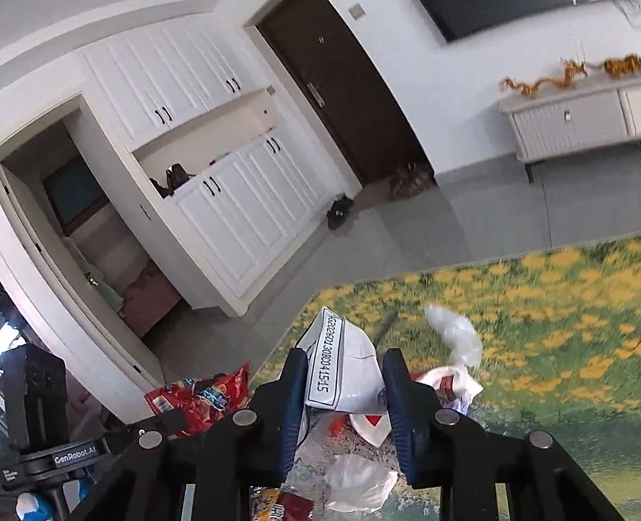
What's the z-distance of point [316, 214] from the camera?
Answer: 2.70 meters
What's the z-distance of point [174, 105] from the camera?
Answer: 1.90 meters
What's the z-distance of point [502, 222] from the camera?
Answer: 1.22 meters
What's the z-distance of point [334, 51] from the camera?
Answer: 2.22 meters
What's the z-distance of point [436, 132] from the camera?
Answer: 1.73 meters
